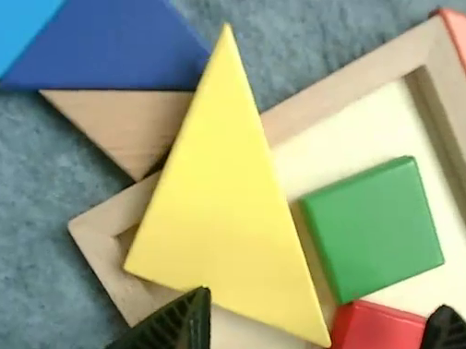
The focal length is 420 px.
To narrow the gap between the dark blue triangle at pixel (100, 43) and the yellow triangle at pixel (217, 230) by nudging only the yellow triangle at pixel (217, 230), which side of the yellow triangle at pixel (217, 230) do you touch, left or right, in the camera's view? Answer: Right.
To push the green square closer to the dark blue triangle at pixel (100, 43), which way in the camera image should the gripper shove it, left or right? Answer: Left.
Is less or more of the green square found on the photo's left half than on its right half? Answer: Less.
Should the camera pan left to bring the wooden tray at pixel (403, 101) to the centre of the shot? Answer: No.
